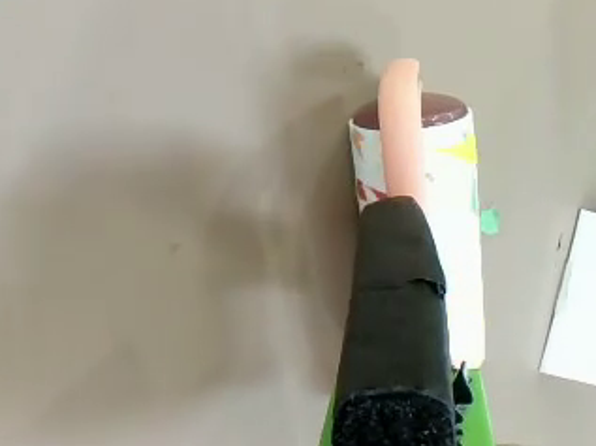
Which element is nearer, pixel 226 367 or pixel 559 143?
pixel 226 367

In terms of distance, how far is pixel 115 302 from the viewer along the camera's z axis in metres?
0.20

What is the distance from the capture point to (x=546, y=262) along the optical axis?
1.200ft

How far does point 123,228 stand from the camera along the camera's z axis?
19.3 centimetres

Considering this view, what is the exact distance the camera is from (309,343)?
0.824 feet

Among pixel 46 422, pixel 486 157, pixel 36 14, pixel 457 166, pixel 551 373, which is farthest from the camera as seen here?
pixel 551 373

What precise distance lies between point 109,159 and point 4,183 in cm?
3.2

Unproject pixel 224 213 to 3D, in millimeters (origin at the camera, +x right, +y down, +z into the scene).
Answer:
(-24, -3, 216)

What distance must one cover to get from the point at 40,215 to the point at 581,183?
12.46 inches

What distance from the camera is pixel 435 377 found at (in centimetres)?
11.3

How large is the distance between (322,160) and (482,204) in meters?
0.11

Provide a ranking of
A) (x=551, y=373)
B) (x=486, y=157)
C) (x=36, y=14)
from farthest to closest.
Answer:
1. (x=551, y=373)
2. (x=486, y=157)
3. (x=36, y=14)

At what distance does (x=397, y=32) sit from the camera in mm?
253

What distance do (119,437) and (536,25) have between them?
0.27 metres

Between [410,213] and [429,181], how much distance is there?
0.03m

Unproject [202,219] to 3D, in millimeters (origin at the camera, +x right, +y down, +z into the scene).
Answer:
(-30, -1, 210)

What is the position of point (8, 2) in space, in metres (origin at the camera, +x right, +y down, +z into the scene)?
(-0.075, -0.056, 0.158)

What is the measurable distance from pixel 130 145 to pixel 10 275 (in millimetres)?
50

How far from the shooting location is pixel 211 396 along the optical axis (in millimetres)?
225

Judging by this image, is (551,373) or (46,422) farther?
(551,373)

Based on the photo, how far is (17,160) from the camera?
169mm

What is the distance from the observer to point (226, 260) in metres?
0.22

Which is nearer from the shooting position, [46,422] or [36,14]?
[36,14]
